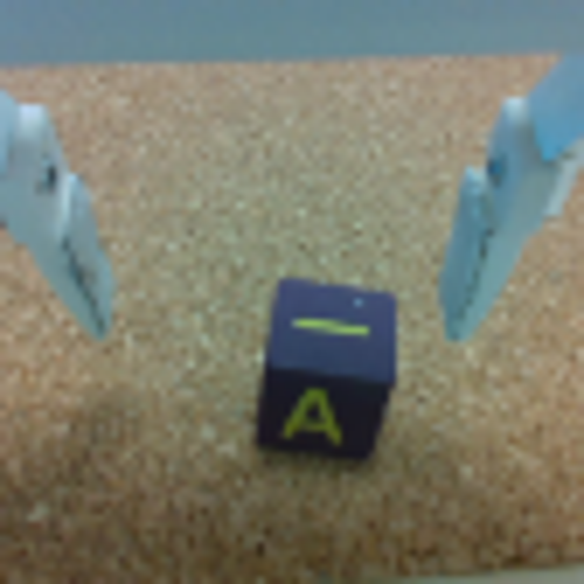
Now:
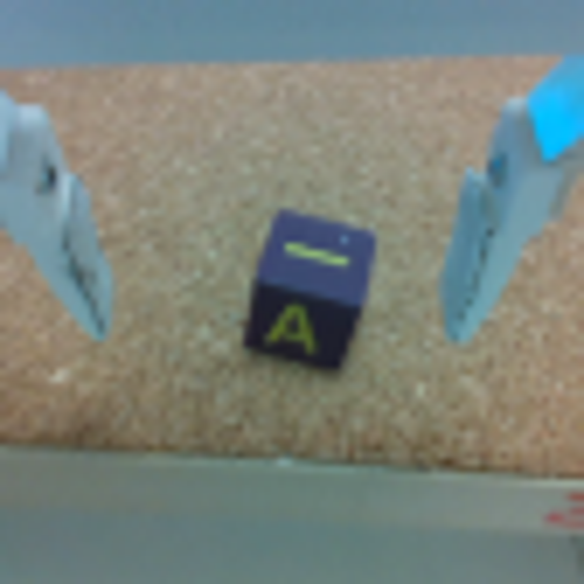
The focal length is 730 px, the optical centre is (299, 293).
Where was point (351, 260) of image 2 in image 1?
[371, 329]
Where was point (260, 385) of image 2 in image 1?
[281, 490]
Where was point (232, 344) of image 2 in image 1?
[242, 443]
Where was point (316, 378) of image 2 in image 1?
[344, 474]
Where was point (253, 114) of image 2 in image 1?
[230, 179]
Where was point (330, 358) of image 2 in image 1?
[357, 448]
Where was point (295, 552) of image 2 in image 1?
out of view
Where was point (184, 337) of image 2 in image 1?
[184, 441]
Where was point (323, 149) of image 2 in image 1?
[311, 209]
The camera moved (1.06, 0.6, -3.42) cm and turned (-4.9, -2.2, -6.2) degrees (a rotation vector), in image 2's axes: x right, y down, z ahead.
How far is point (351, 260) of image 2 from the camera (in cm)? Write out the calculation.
In image 1: (371, 329)
Lens distortion: small
With the camera's turn undone = (371, 329) rotated by (4.9, 2.2, 6.2) degrees = (398, 276)
Parallax in x = 398 - 351 = 47 px
Pixels from centre = 398 - 299 = 99 px
Depth = (focal length * move right - pixels from centre * move ahead) / parallax = (730 * 1.06 - 99 * (-3.42)) / 47 = (773.8 - (-338.58)) / 47 = 1112.38 / 47 = 23.7 cm
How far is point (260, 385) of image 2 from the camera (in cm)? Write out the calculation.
In image 1: (281, 490)
Lens distortion: small
With the camera's turn undone = (281, 490) rotated by (4.9, 2.2, 6.2) degrees = (292, 423)
Parallax in y = 423 - 385 = 38 px
Pixels from centre = 423 - 293 = 130 px
Depth = (focal length * move down - pixels from centre * move ahead) / parallax = (730 * 0.6 - 130 * (-3.42)) / 38 = (438 - (-444.6)) / 38 = 882.6 / 38 = 23.2 cm
